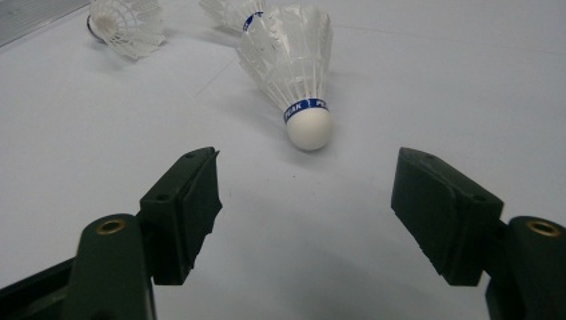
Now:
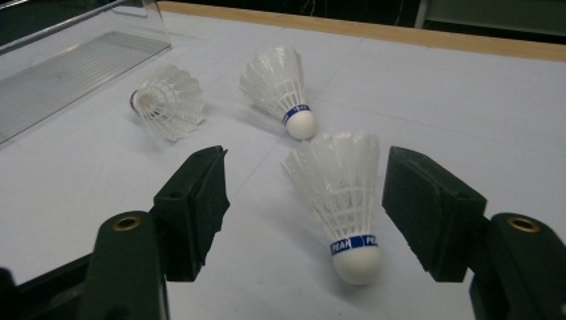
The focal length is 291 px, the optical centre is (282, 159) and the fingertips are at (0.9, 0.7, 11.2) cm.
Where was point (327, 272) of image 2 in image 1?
[283, 147]
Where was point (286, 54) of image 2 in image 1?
out of view
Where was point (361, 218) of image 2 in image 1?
[311, 85]
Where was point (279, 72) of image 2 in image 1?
out of view
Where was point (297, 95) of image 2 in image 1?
[256, 4]
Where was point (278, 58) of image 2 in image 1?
out of view
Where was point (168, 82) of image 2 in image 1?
[126, 1]
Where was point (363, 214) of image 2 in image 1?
[314, 81]
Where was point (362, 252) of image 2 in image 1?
[310, 112]
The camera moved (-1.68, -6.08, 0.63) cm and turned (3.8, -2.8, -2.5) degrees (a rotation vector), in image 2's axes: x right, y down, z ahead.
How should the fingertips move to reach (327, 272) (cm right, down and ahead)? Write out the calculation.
Same point in image 1: (283, 147)
Lens distortion: small
Corrected for the turn = (283, 147) rotated by (-3.8, 2.8, 2.5) degrees = (297, 167)
Parallax in y = 167 - 272 = -105 px
Pixels from centre = 167 - 159 = 8 px
Depth = (focal length * move down - pixels from centre * move ahead) / parallax = (291 * (-6.08) - 8 * 0.63) / (-105) = (-1769.28 - 5.04) / (-105) = -1774.32 / (-105) = 16.9 cm
Right of the camera = (x - centre x) * depth / focal length = (327 - 282) * 16.9 / 291 = 2.6 cm
Down from the camera = (y - centre y) * depth / focal length = (272 - 159) * 16.9 / 291 = 6.6 cm
Offset = (right, down, depth) - fingertips = (2.6, 6.6, 16.9) - (0.9, 0.7, 11.2) = (1.7, 5.9, 5.7) cm
Between the fingers? no
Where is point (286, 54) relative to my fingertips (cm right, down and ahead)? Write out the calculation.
Same point in image 1: out of view, so can't triangulate
Depth ≈ 25.0 cm
Right of the camera = (x - centre x) * depth / focal length = (286 - 282) * 25.0 / 291 = 0.3 cm
Down from the camera = (y - centre y) * depth / focal length = (54 - 159) * 25.0 / 291 = -9.0 cm
Offset = (right, down, depth) - fingertips = (0.3, -9.0, 25.0) - (0.9, 0.7, 11.2) = (-0.6, -9.7, 13.8) cm
Between the fingers? no
